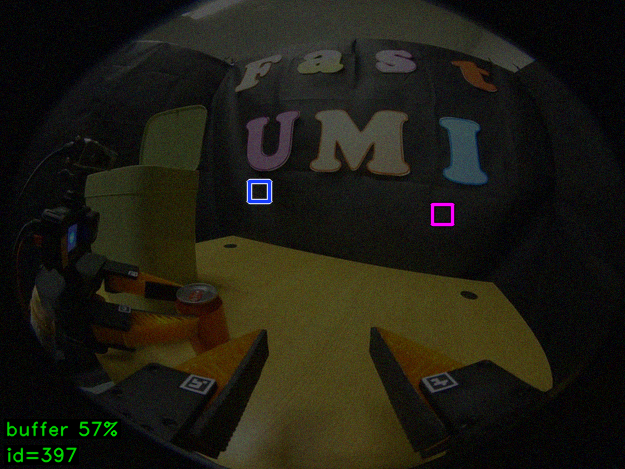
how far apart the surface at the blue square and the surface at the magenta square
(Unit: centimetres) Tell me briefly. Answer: Somewhere around 70.9 centimetres.
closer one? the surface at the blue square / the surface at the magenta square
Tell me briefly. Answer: Closer: the surface at the magenta square
